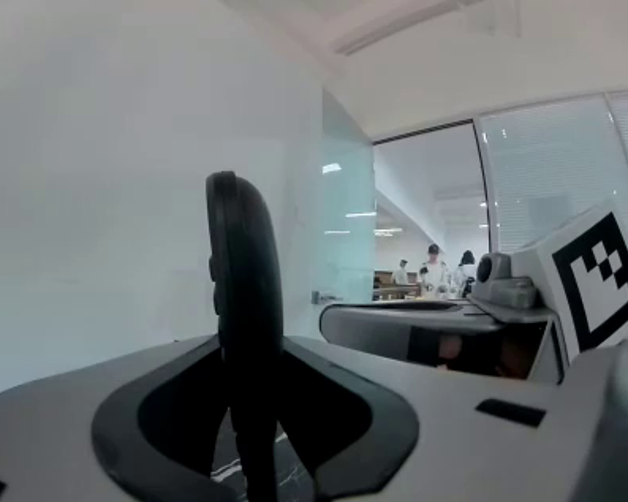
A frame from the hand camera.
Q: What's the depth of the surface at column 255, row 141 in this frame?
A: I'd estimate 3.5 ft.
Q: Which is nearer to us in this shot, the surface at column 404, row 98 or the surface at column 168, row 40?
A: The surface at column 168, row 40, it seems.
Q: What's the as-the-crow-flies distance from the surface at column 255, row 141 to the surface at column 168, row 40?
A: 2.0 ft or so.
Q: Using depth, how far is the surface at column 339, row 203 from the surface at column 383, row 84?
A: Close to 5.3 ft.
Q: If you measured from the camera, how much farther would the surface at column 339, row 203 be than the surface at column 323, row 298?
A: Estimated 0.9 ft.
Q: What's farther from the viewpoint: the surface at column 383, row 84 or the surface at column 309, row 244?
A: the surface at column 383, row 84
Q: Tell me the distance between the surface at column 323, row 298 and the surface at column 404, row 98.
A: roughly 6.9 ft
